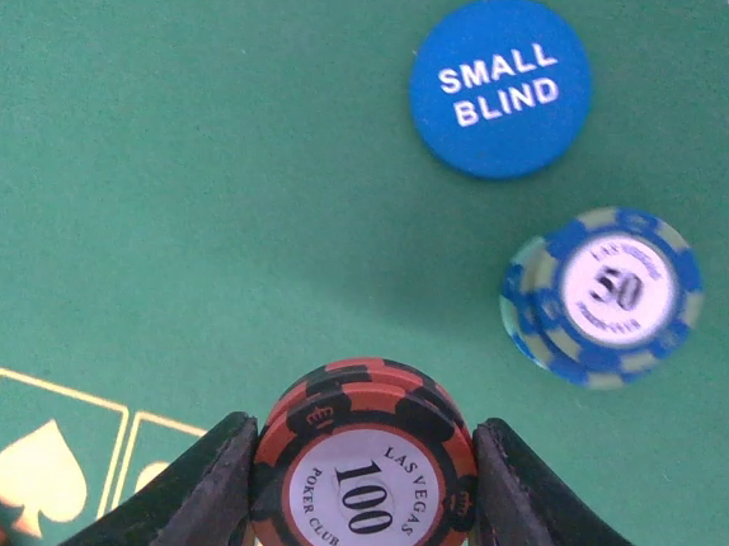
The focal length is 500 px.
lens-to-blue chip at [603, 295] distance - 12.0 centimetres.
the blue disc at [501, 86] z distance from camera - 13.1 centimetres.
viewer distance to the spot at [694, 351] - 13.6 centimetres.
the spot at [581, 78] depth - 13.1 centimetres.
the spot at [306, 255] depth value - 14.1 centimetres.
